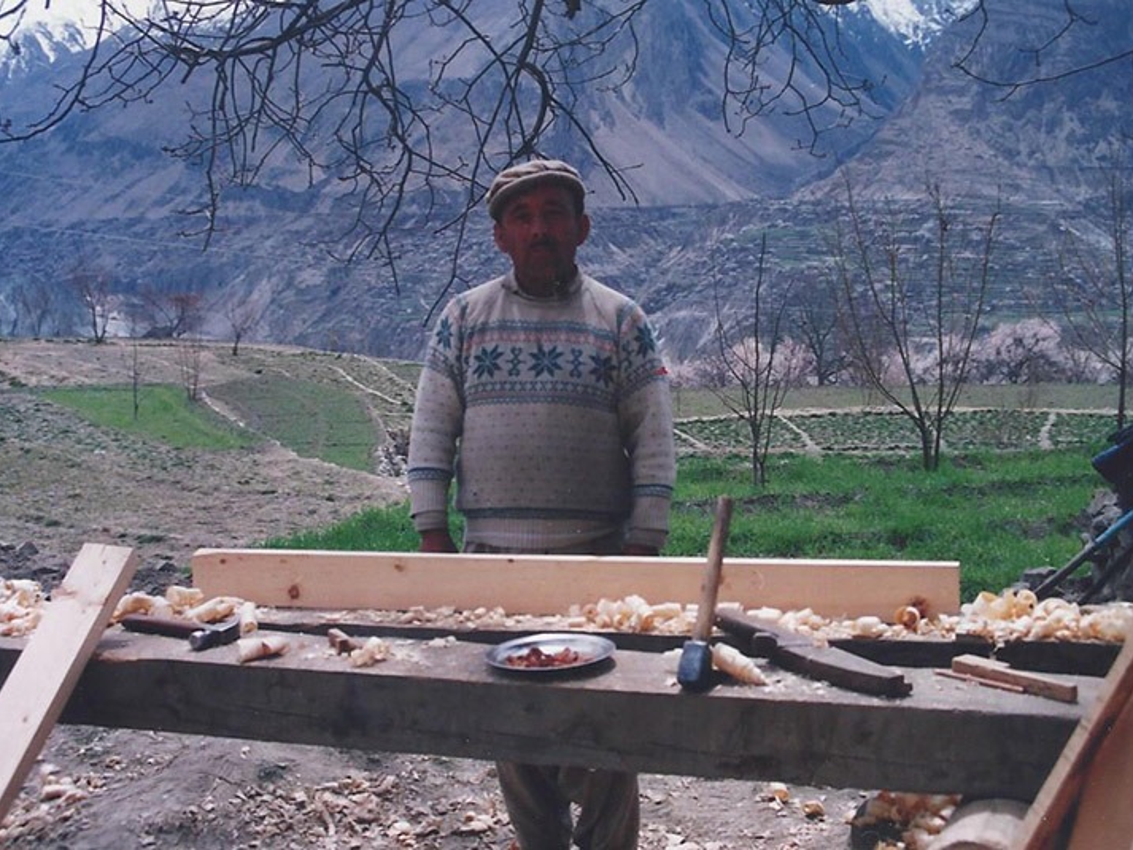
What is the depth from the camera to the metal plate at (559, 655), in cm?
212.1
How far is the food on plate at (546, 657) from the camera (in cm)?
208.2
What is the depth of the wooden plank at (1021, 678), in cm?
186.7
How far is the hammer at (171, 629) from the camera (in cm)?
237.3
